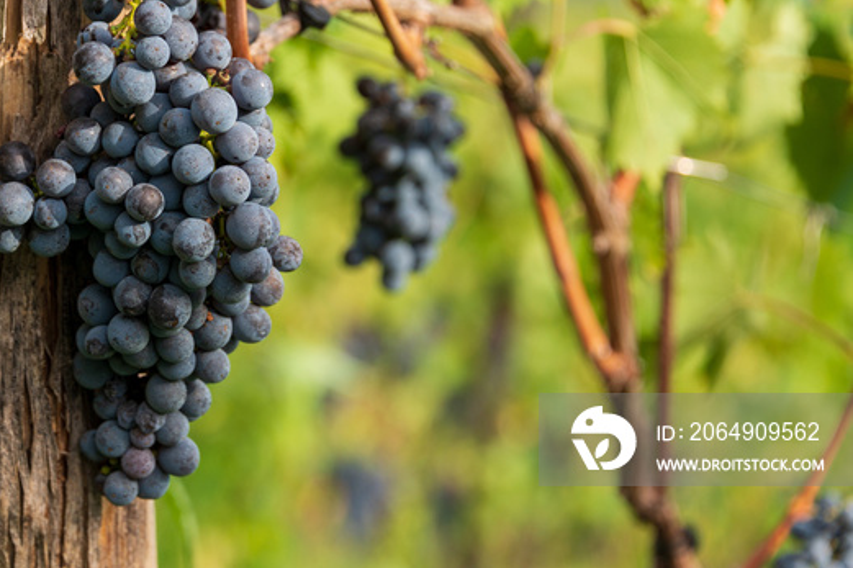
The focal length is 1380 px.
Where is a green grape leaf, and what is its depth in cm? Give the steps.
Position in the image: (660, 90)
Endpoints: (629, 167), (691, 12)
Apparent span = sqrt((691 - 629)**2 + (167 - 12)**2) = 167 px
True span ~ 9.0 cm
Depth = focal length * true span / apparent span = 1380 * 9.0 / 167 = 74.4 cm
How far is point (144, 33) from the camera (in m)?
0.468
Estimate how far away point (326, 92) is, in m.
0.813
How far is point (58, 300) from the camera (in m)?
0.493
